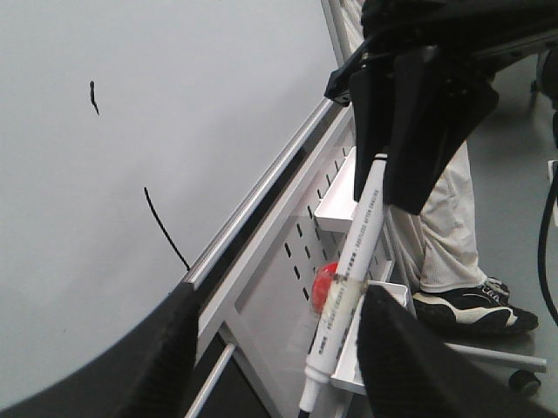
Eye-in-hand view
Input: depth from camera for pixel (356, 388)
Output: around 641 mm
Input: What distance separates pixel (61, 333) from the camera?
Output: around 292 mm
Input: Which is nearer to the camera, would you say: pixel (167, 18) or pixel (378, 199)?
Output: pixel (378, 199)
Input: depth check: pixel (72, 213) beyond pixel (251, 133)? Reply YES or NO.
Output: NO
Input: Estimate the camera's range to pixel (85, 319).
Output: around 307 mm
